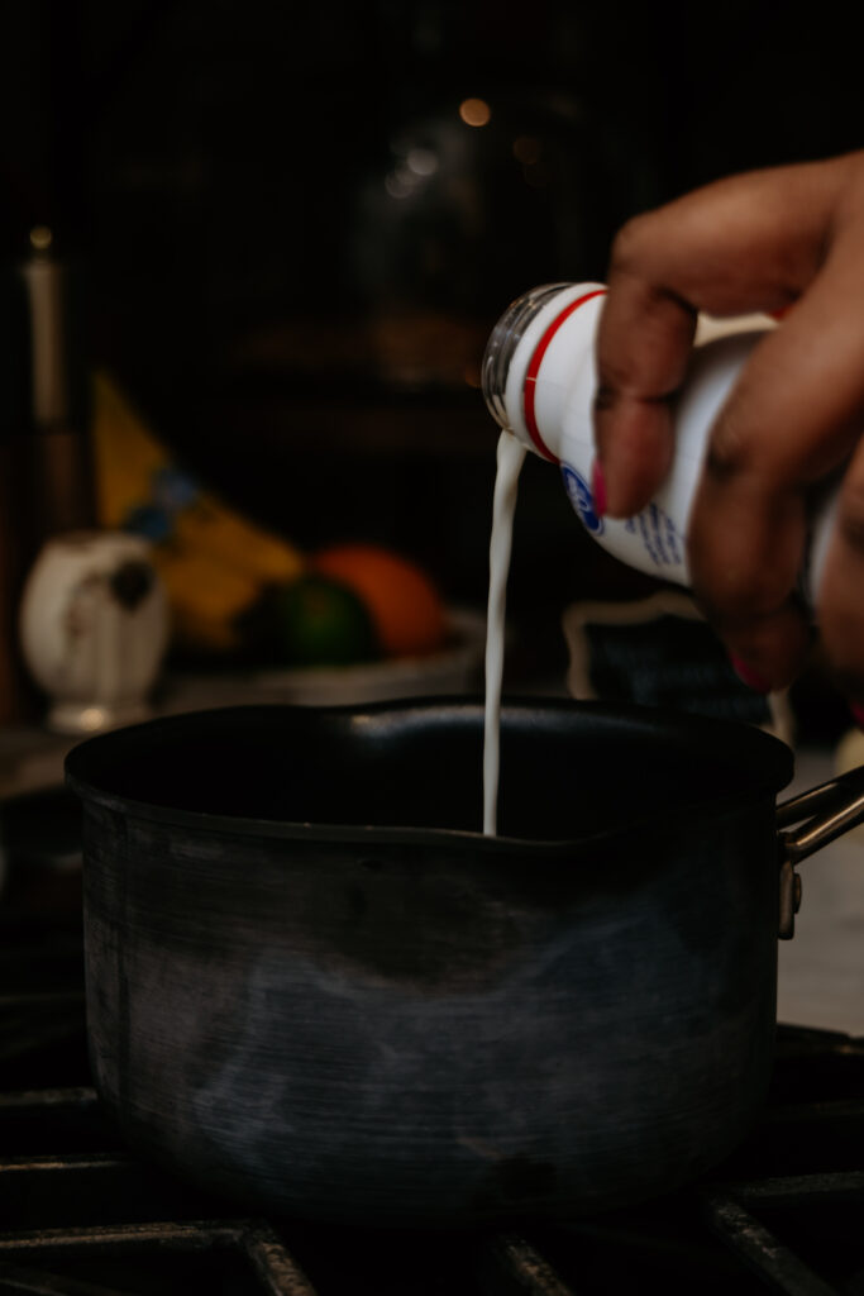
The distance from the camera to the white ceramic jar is 44.6 inches.
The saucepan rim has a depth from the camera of 28.3 inches.
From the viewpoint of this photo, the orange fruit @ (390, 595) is 50.5 inches away.
